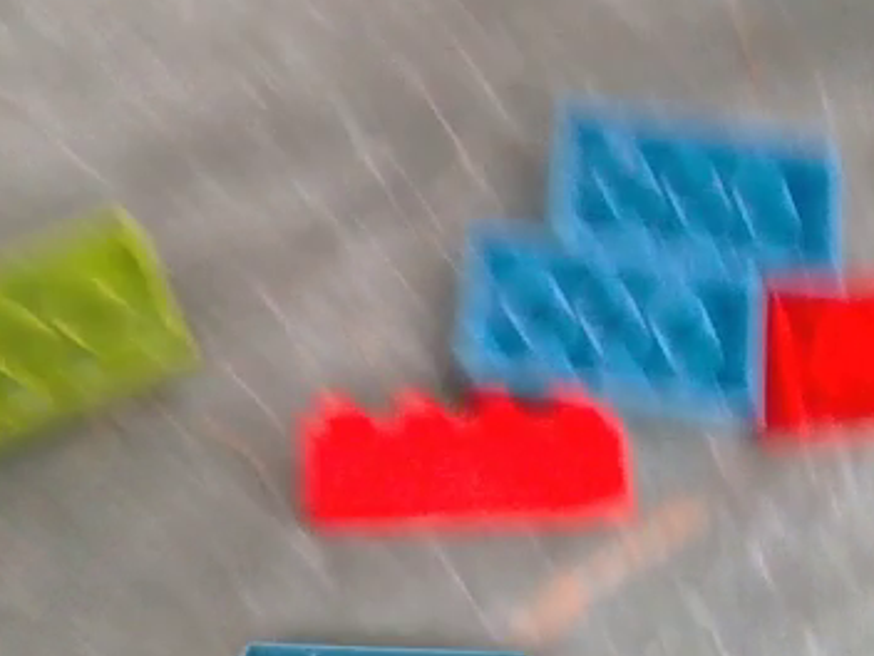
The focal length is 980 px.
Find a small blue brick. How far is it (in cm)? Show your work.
Location: (654, 334)
Opposite edges: (459, 302), (761, 348)
Apparent size = sqrt((761 - 459)**2 + (348 - 302)**2) = 305 px
True size ~ 6.6 cm
Distance from the camera = focal length * true size / apparent size = 980 * 6.6 / 305 = 21.2 cm
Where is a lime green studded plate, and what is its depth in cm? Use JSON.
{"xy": [58, 326], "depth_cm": 20.0}
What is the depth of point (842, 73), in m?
0.25
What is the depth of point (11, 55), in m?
0.23
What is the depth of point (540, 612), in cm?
21.7
